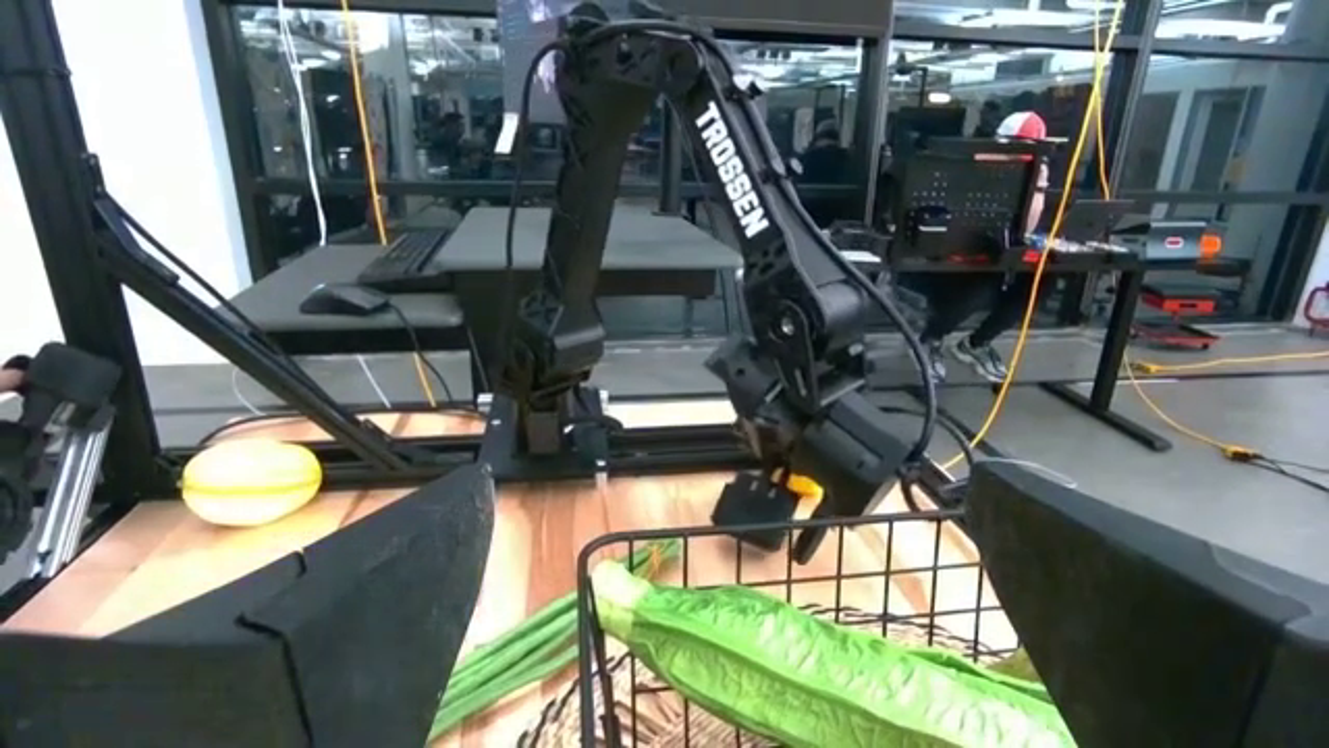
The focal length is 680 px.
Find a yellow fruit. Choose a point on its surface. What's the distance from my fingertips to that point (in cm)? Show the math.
Where the fingertips would meet: pixel (742, 487), depth ≈ 10.9 cm
Yellow fruit: pixel (252, 478), depth ≈ 53.9 cm
Ahead = object depth − fingertip depth = 53.9 − 10.9 = 43.0 cm
Right of the fingertips ≈ -35.4 cm
Down from the fingertips ≈ 6.8 cm
Distance = √(ahead² + right² + down²) = √(43.0² + (-35.4)² + 6.8²) = 56.1 cm
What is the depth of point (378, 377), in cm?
231.3
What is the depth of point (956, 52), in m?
3.403
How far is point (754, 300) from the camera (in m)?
0.460
